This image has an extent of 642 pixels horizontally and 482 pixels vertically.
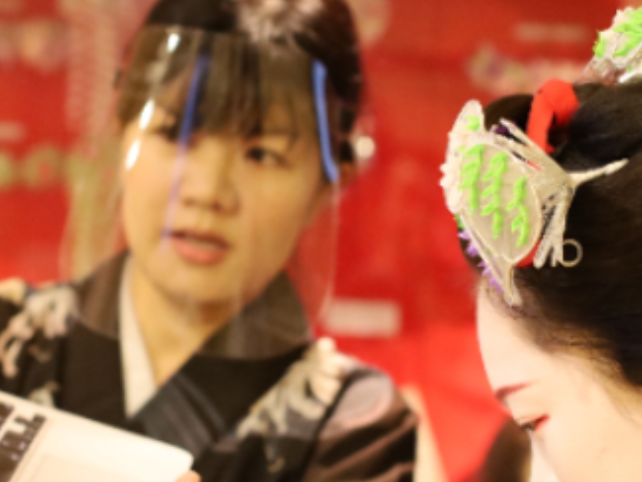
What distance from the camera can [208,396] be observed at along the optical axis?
1.29 meters

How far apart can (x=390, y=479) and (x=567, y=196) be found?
1.78ft

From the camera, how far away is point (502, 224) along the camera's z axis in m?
0.79

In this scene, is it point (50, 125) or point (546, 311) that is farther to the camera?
point (50, 125)

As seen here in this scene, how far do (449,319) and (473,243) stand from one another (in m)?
1.23

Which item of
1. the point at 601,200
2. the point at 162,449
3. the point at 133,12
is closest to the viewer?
the point at 601,200

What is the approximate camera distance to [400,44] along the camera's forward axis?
2.06 m

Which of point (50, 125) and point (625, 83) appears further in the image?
point (50, 125)

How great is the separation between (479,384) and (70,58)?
836 millimetres

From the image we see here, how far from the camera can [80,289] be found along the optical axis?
1362mm

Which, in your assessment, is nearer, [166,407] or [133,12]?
[166,407]

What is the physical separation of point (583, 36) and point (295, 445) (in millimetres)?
1072

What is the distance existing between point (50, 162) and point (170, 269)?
2.84 ft

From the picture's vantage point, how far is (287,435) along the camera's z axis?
127 centimetres

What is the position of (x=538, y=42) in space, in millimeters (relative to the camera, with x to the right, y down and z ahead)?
(350, -318, 2092)

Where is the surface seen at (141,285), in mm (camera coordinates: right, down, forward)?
(-188, 47, 1335)

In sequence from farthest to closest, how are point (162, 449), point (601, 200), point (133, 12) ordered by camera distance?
point (133, 12), point (162, 449), point (601, 200)

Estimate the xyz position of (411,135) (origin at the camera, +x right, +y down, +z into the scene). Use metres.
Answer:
(0.15, -0.17, 2.08)

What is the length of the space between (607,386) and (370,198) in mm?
1283

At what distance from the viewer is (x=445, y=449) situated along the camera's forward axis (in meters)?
2.05

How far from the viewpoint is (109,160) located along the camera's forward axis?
1366 mm

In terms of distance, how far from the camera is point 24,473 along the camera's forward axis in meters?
1.06

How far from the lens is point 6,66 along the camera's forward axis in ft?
6.82
